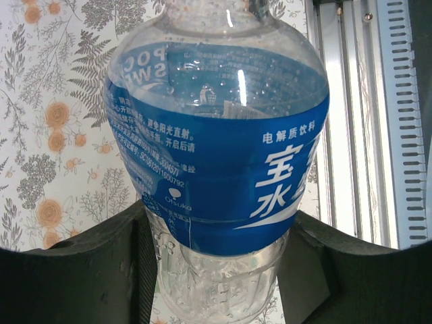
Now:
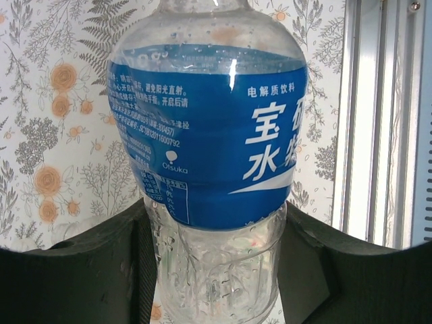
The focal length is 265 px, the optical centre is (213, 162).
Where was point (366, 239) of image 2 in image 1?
[356, 235]
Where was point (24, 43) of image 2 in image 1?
[19, 88]
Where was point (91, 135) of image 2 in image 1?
[87, 165]
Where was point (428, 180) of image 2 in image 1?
[404, 172]
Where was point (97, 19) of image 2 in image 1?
[84, 59]
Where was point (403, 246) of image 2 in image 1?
[391, 238]
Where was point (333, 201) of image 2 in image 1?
[319, 202]
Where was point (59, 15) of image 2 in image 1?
[49, 59]
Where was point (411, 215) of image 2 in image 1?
[394, 207]
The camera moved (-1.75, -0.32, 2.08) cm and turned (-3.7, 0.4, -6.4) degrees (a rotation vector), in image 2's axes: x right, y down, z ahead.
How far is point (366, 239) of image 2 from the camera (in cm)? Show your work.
In image 1: (356, 235)
Lens distortion: small
Without the rotation = (356, 235) rotated by (3.7, -0.4, 6.4) degrees = (343, 232)
Disparity in x = 343 - 366 = -23 px
Pixels from centre = 343 - 213 = 130 px
Depth = (focal length · move right - pixels from centre · move ahead) / disparity = (265 · (-1.75) - 130 · 2.08) / (-23) = (-463.75 - 270.4) / (-23) = -734.15 / (-23) = 31.9 cm
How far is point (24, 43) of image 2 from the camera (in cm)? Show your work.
In image 1: (19, 88)
Lens distortion: small
Without the rotation = (19, 88) rotated by (3.7, -0.4, 6.4) degrees = (22, 47)
Disparity in y = 47 - 43 = 4 px, too small to triangulate
Depth by eye ≈ 38.1 cm
